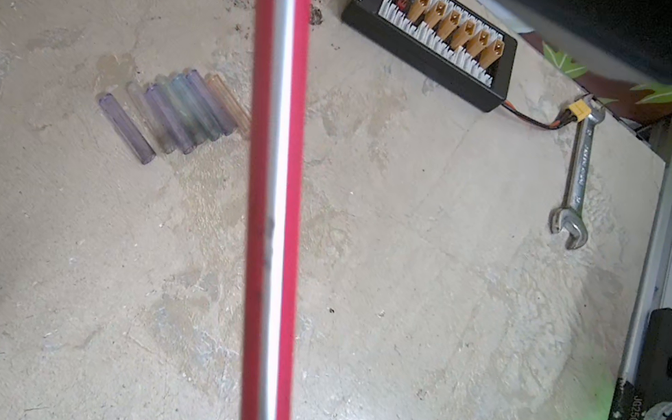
**Depth to the wrench at (577, 178), please. Measure in m.**
0.424 metres

**Quick sanity check: pixel (383, 195) more than 0.14 metres out from the camera? (yes/no)**
Yes

**Give me the depth of pixel (110, 318). Measure in m.**
0.233 metres

**Out of pixel (664, 120) and pixel (471, 305), which one is the farther away?**
Pixel (664, 120)

**Which sits further from the lens, pixel (644, 35) or the connector board at (428, 29)?**
The connector board at (428, 29)

**distance from camera to pixel (396, 119)? Measure in m.**
0.365 metres

